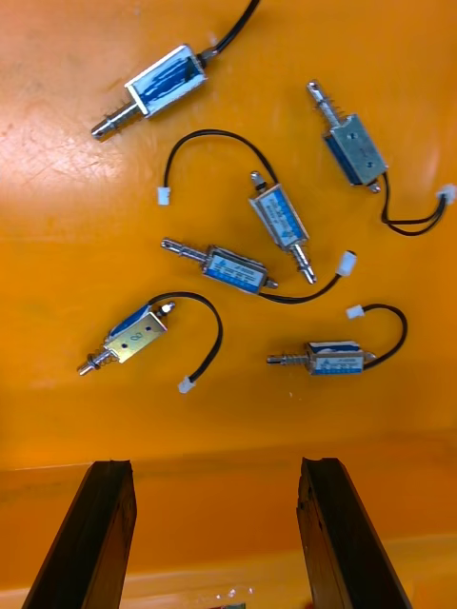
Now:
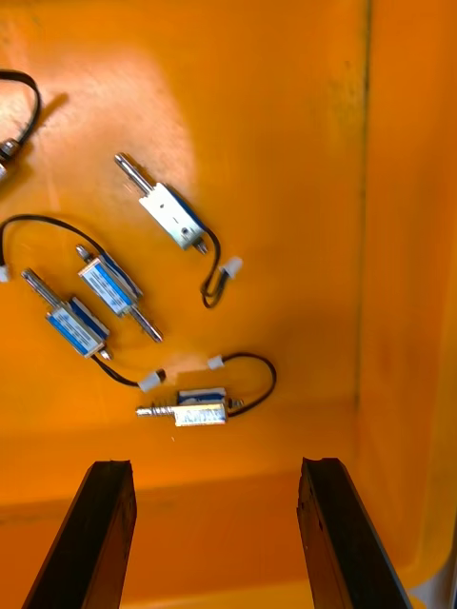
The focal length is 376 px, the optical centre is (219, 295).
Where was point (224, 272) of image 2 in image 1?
[442, 197]
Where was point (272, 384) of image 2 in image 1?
[401, 339]
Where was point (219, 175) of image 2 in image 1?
[395, 116]
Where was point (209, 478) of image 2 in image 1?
[319, 438]
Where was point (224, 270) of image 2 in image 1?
[442, 195]
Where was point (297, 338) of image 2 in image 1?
[432, 293]
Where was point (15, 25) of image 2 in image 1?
out of view
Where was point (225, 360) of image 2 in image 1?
[365, 309]
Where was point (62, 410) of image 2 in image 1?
[187, 356]
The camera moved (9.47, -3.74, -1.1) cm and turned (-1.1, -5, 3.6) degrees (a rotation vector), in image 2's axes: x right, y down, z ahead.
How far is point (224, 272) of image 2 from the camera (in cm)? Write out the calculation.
Same point in image 1: (442, 197)
Lens distortion: small
Corrected for the turn = (442, 197) rotated by (1.1, 5, -3.6) degrees = (483, 167)
Parallax in x = 483 - 224 = 259 px
Pixels from centre = 483 - 219 = 264 px
Depth = (focal length * move right - pixels from centre * move ahead) / parallax = (376 * 9.47 - 264 * (-1.1)) / 259 = (3560.72 - (-290.4)) / 259 = 3851.12 / 259 = 14.9 cm
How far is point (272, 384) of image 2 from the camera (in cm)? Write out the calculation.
Same point in image 1: (401, 339)
Lens distortion: small
Corrected for the turn = (401, 339) rotated by (1.1, 5, -3.6) degrees = (445, 321)
Parallax in x = 445 - 272 = 173 px
Pixels from centre = 445 - 219 = 226 px
Depth = (focal length * move right - pixels from centre * move ahead) / parallax = (376 * 9.47 - 226 * (-1.1)) / 173 = (3560.72 - (-248.6)) / 173 = 3809.32 / 173 = 22.0 cm
